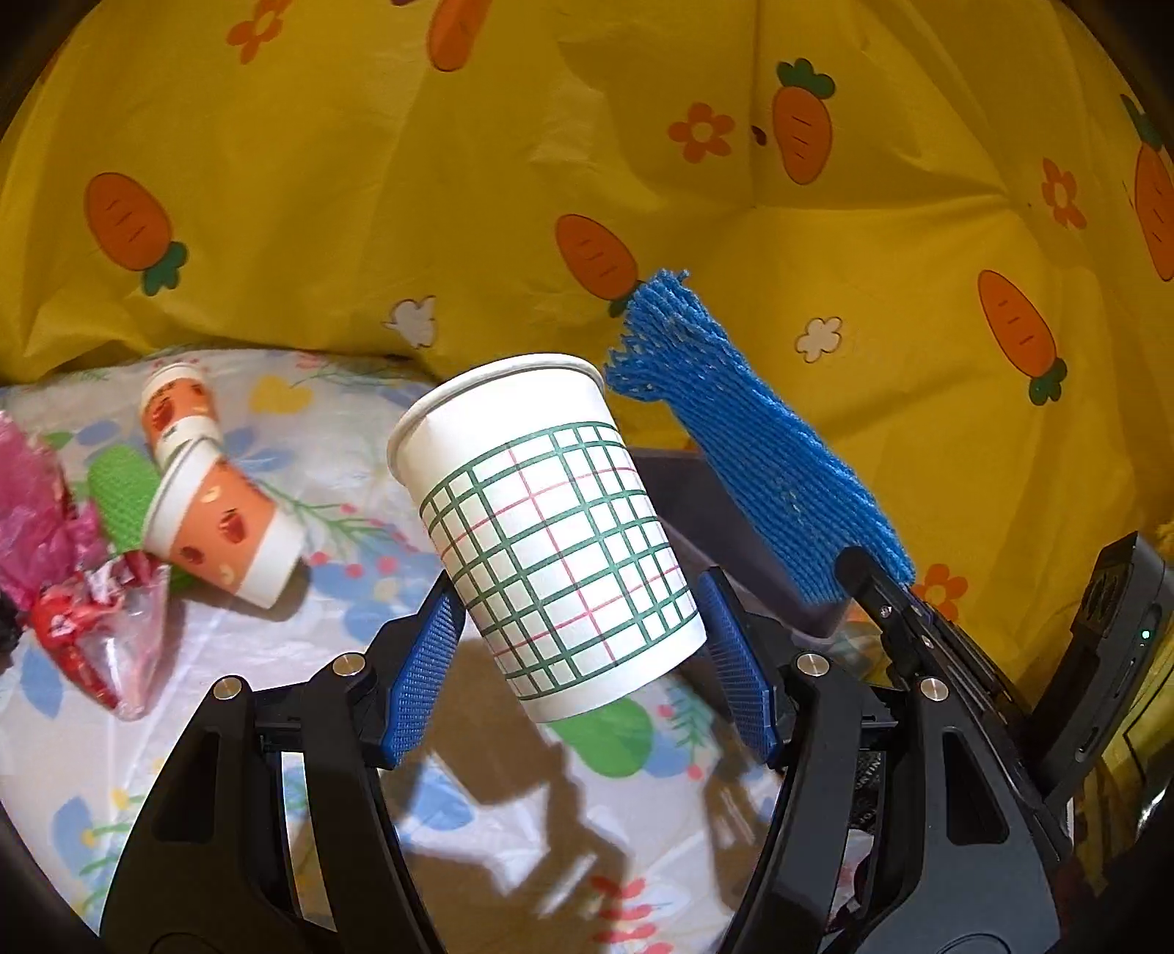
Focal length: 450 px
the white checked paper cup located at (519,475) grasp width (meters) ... 0.05
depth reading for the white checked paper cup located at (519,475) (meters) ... 0.09
